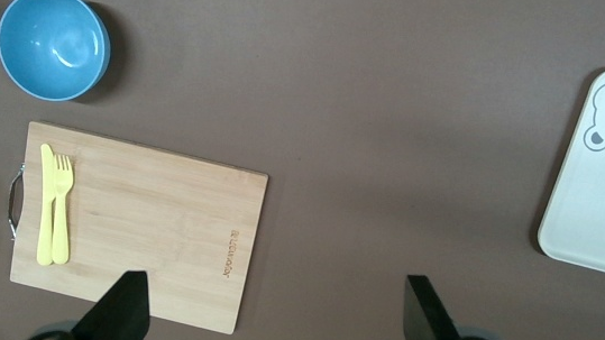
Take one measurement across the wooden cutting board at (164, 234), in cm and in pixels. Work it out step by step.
Actual size ≈ 32.5 cm
Edges: (22, 202), (250, 254)
Size in the image = sqrt((250 - 22)^2 + (254 - 202)^2) = 234 px
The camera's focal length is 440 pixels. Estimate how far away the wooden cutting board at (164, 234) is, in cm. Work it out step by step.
Depth = focal length * actual size / size in the image = 440 * 32.5 / 234 = 61.1 cm
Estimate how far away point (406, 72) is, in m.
0.568
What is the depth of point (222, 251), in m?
0.598
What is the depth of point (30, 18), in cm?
53.8
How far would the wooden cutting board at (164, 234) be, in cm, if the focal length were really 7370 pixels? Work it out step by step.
Depth = focal length * actual size / size in the image = 7370 * 32.5 / 234 = 1023.6 cm
